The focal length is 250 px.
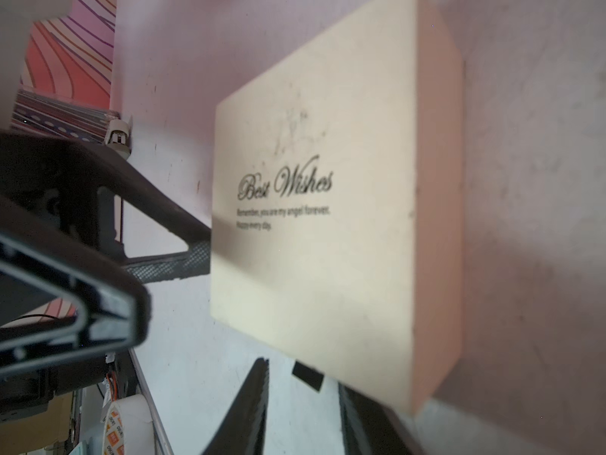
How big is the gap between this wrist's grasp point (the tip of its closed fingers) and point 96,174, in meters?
0.124

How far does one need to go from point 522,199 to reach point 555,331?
0.099ft

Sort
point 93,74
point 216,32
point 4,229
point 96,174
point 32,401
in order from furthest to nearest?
point 93,74, point 32,401, point 216,32, point 96,174, point 4,229

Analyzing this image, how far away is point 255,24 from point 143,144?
0.768ft

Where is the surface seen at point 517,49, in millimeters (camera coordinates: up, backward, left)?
(42, -65, -55)

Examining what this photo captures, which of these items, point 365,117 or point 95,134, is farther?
point 95,134

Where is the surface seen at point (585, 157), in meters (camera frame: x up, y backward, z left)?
(0.014, -0.056, -0.063)

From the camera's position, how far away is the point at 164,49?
0.266 m

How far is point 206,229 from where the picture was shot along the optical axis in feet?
0.390

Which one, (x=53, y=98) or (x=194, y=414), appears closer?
(x=194, y=414)

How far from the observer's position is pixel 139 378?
0.938 feet

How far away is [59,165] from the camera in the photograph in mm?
117

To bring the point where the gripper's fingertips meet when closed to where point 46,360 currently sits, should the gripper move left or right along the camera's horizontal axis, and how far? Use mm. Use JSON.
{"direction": "left", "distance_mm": 68}

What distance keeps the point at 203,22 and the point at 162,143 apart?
113mm

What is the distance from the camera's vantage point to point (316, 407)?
4.36 inches

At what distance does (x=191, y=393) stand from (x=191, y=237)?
0.141m

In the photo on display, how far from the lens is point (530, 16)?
0.063m

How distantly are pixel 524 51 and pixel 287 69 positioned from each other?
0.063 meters

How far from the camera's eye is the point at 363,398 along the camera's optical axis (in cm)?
7.2

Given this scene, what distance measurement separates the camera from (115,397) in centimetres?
31.6

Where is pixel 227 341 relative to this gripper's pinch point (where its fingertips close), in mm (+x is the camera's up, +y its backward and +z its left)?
(-18, -68, 49)

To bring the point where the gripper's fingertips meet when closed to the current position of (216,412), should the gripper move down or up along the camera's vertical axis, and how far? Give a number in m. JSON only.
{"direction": "down", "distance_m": 0.063}

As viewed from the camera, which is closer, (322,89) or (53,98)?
(322,89)

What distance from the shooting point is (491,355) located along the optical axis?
6.9cm

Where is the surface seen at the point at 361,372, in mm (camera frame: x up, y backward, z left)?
(-32, -61, -14)

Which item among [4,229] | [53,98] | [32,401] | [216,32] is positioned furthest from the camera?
[53,98]

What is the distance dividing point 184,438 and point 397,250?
23.9 cm
